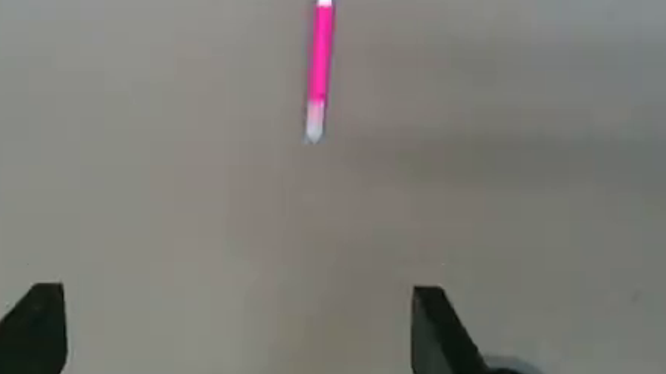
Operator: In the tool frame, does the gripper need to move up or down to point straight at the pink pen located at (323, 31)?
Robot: up
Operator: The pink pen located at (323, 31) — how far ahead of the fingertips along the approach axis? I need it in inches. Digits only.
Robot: 15.8
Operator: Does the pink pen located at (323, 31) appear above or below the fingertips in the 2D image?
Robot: Above.
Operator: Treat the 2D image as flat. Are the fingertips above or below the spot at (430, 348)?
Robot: Above.
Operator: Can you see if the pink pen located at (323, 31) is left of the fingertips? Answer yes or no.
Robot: No.
